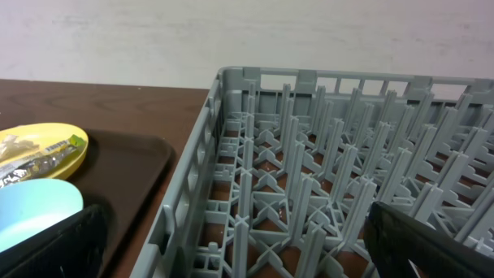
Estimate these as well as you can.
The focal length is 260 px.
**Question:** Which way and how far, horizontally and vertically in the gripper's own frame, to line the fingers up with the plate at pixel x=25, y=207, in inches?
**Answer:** left 8.5 in and down 4.5 in

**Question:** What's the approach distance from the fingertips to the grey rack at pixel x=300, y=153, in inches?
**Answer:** ~6.7 in

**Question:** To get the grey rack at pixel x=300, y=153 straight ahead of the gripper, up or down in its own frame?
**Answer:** down

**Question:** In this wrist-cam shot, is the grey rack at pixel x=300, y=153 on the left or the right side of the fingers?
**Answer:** right

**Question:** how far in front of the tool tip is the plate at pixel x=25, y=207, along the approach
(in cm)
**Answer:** ~14.1 cm

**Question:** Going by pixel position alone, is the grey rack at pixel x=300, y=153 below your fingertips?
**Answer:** no

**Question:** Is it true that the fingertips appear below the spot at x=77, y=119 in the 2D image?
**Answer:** yes

